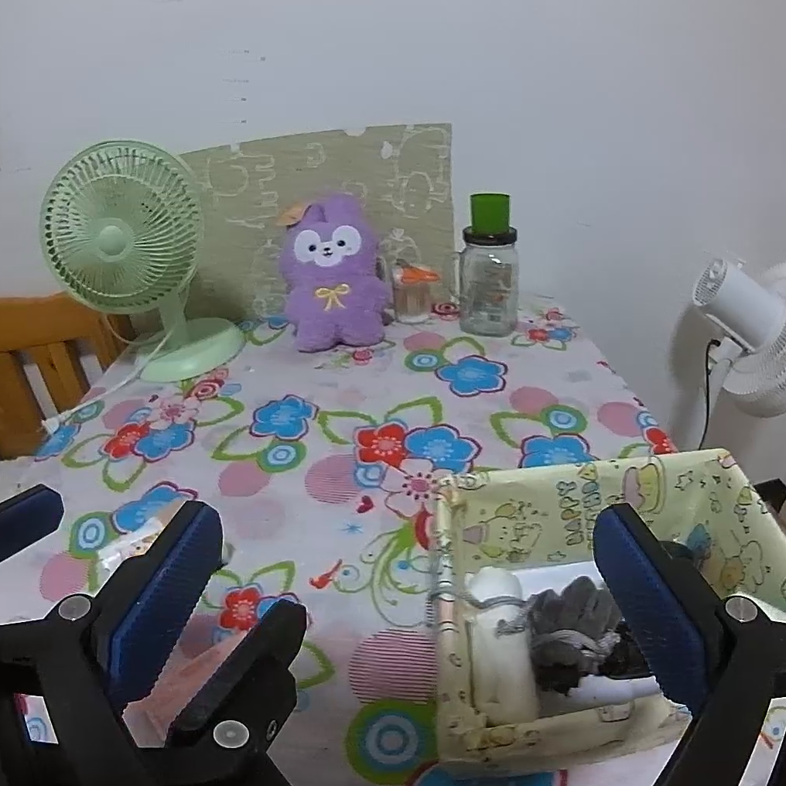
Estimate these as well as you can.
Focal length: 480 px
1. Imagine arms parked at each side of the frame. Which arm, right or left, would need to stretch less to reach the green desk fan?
left
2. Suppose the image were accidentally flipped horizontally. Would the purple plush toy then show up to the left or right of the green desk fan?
left
